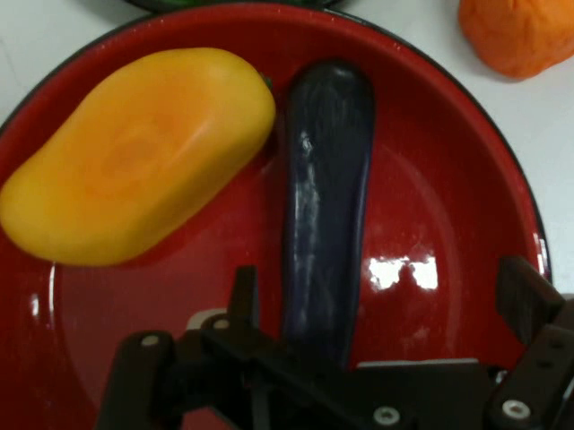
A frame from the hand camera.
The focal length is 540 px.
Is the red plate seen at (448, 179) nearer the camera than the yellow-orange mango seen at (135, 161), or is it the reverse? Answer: yellow-orange mango
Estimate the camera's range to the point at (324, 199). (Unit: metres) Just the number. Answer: 0.219
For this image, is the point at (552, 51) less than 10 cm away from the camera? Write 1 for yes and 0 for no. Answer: 0
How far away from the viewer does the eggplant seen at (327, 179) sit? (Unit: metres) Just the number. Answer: 0.219
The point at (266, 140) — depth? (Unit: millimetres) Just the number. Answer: 248
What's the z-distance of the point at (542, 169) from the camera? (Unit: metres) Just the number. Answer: 0.246
